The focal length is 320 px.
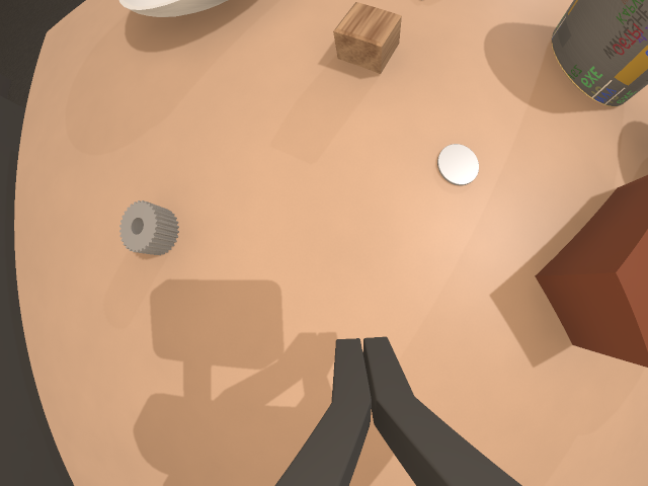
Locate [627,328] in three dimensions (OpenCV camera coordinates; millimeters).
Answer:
(110, 31, 76)

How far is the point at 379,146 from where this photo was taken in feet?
0.486

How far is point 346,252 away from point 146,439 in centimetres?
16.5

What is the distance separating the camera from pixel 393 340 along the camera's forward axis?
0.138m

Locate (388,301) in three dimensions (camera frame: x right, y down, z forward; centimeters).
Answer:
(2.9, 2.6, 14.0)

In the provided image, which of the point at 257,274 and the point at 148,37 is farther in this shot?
the point at 148,37

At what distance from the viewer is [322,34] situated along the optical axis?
0.160 meters

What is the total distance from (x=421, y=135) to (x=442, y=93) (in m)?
0.029

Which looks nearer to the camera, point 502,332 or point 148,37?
point 502,332

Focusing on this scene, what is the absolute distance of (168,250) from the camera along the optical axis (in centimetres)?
15.7

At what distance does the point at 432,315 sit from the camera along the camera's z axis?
0.136 m

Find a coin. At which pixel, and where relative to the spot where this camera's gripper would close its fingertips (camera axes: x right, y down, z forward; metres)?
[458, 164], offset (0.052, -0.072, 0.043)

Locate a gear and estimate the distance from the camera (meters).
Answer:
[154,230], 0.137 meters

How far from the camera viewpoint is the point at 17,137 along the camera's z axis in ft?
0.992

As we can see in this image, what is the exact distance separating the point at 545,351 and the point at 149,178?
0.764 feet

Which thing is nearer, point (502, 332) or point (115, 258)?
point (502, 332)

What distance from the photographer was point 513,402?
125 mm

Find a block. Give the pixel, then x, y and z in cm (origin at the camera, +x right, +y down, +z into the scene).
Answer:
(605, 278), at (9.6, 1.2, 7.9)

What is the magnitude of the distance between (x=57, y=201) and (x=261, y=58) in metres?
0.177

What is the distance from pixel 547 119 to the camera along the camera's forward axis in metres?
0.138
